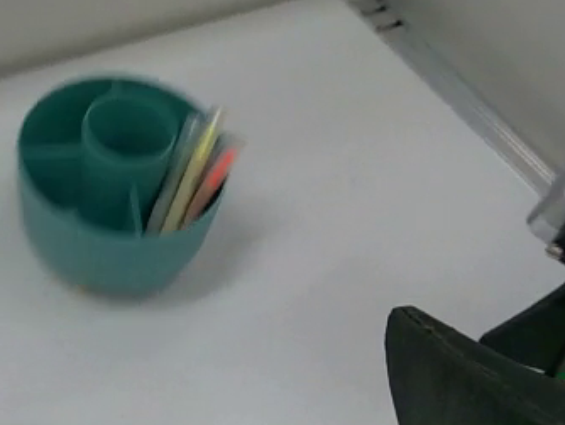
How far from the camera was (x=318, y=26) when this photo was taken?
0.771m

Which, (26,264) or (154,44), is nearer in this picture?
(26,264)

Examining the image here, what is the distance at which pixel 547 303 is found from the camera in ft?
1.149

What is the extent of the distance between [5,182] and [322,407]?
0.308 metres

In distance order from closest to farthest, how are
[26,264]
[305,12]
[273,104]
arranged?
[26,264], [273,104], [305,12]

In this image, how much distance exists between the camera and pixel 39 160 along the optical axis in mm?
442

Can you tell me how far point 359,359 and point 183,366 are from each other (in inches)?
5.55

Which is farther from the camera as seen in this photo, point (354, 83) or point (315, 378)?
point (354, 83)

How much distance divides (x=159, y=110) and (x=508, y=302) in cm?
35.2

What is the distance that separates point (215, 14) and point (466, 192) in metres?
0.323

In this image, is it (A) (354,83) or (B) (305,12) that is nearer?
(A) (354,83)

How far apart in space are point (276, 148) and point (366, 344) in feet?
0.680

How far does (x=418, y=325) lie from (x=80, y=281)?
15.15 inches

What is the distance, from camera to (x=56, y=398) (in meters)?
0.433

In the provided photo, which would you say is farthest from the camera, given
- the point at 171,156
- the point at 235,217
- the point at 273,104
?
the point at 273,104

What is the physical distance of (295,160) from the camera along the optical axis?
2.076ft

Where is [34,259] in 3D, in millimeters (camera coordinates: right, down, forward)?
(-190, 36, 489)

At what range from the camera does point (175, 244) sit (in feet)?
1.445

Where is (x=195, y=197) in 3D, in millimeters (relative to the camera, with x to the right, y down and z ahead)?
(-62, -11, 467)

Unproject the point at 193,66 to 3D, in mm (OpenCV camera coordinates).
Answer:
(-91, -146, 669)

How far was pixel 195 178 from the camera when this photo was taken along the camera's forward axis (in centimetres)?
46.5

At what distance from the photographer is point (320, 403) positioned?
0.491 m

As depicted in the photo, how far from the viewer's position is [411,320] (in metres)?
0.135
